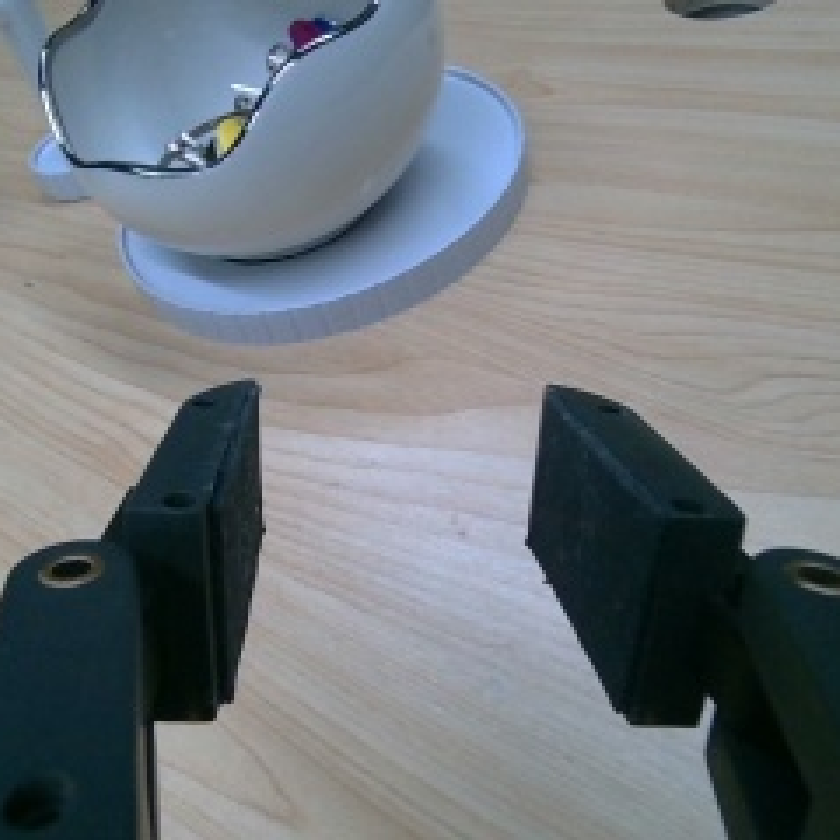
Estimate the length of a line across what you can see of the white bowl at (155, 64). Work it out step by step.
Physical size ≈ 12.4 cm
Edge pixels: (54, 129), (425, 129)
Size in pixels = 425 - 54 = 371 px
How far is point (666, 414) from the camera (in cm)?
20.9
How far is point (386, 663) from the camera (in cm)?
18.6
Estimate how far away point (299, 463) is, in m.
0.232
